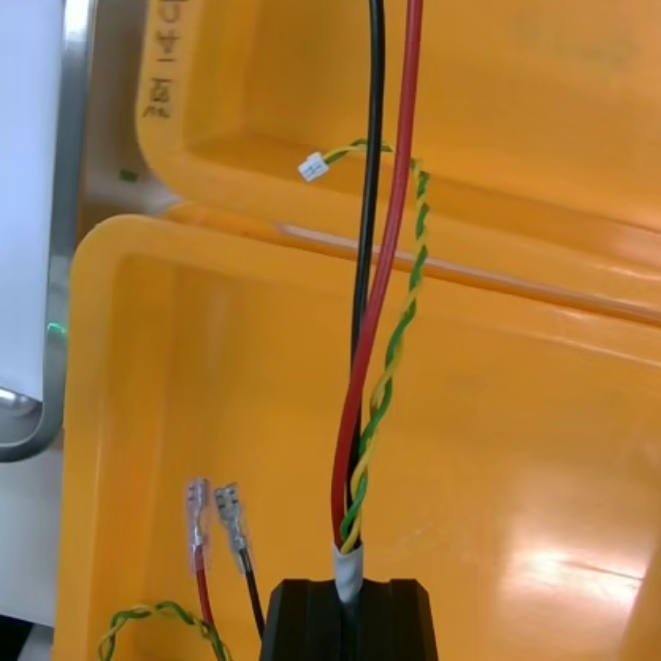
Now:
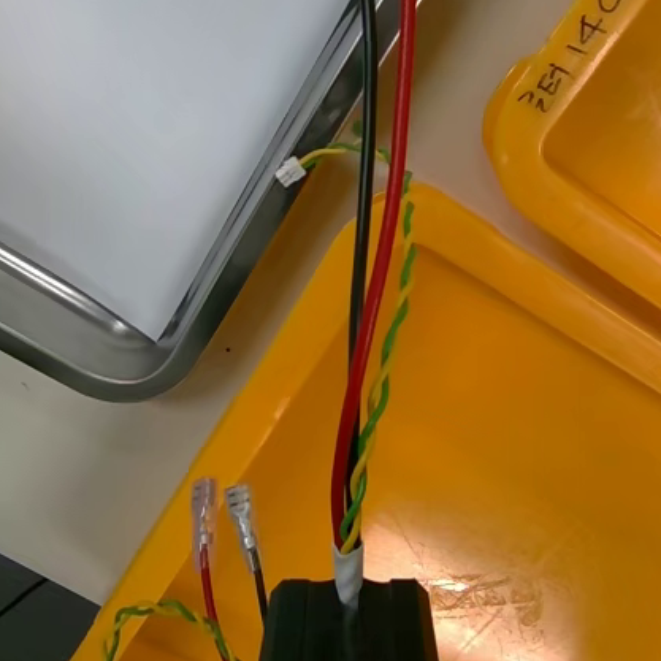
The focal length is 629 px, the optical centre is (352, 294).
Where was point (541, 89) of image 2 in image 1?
[156, 101]
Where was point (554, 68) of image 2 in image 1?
[157, 81]
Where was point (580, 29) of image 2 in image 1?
[161, 43]
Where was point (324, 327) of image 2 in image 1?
[96, 346]
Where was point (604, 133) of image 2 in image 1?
[317, 102]
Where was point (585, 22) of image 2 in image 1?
[162, 37]
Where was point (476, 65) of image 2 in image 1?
hidden
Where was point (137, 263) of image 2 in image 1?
[8, 341]
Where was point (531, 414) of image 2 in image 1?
[374, 364]
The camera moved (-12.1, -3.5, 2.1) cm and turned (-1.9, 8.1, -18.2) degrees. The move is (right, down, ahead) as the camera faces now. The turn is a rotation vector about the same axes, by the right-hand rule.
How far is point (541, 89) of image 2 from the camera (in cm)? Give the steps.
Same point in image 1: (156, 101)
Lens distortion: small
Corrected for the turn = (156, 101) rotated by (1.9, -8.1, 18.2) degrees = (132, -1)
Disparity in x = 132 − 541 = -409 px
Pixels from centre = 132 − 352 = -220 px
Depth = (focal length × move right − pixels from centre × move ahead) ÷ disparity = (629 × (-12.1) − (-220) × 2.1) ÷ (-409) = (-7610.9 − (-462)) ÷ (-409) = -7148.9 ÷ (-409) = 17.5 cm
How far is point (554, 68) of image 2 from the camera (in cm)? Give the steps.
Same point in image 1: (157, 81)
Lens distortion: small
Corrected for the turn = (157, 81) rotated by (1.9, -8.1, 18.2) degrees = (139, -21)
Disparity in x = 139 − 554 = -415 px
Pixels from centre = 139 − 352 = -213 px
Depth = (focal length × move right − pixels from centre × move ahead) ÷ disparity = (629 × (-12.1) − (-213) × 2.1) ÷ (-415) = (-7610.9 − (-447.3)) ÷ (-415) = -7163.6 ÷ (-415) = 17.3 cm
